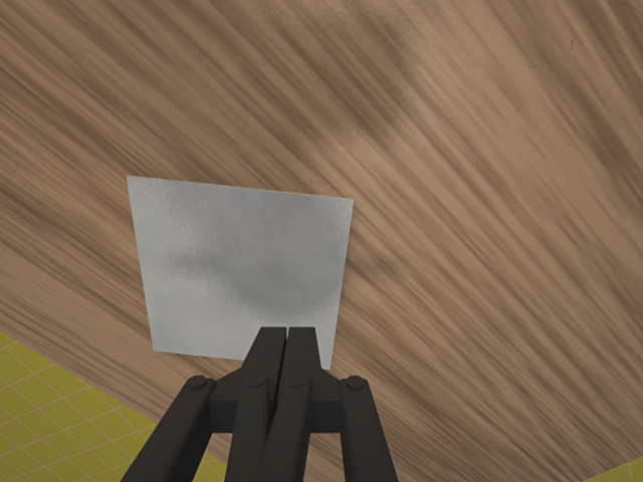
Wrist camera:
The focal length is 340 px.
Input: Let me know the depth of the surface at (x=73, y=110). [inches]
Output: 5.7 inches
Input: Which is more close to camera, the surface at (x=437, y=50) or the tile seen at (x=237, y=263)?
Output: the surface at (x=437, y=50)
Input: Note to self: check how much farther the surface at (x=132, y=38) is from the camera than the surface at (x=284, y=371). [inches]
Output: 1.4 inches
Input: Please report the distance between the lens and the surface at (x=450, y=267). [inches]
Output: 6.6 inches
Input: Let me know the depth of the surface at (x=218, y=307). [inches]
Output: 7.1 inches
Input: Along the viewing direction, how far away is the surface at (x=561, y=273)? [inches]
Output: 6.5 inches
